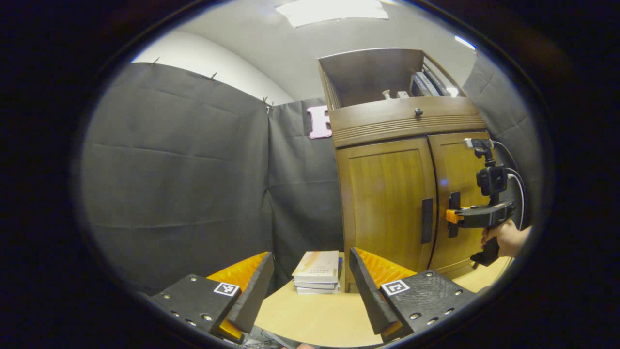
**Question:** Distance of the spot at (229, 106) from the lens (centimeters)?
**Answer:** Relative to the camera, the spot at (229, 106) sits at a depth of 89.0 cm.

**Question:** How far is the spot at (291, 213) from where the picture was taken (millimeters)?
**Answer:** In camera coordinates, the spot at (291, 213) has a depth of 1017 mm.

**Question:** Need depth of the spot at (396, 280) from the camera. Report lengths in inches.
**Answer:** From the viewpoint of this photo, the spot at (396, 280) is 2.7 in away.

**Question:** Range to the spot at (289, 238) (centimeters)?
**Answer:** Along the camera's viewing axis, the spot at (289, 238) is 102.1 cm out.

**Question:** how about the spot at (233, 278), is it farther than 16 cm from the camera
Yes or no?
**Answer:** No

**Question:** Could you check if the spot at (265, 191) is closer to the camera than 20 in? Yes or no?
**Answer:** No

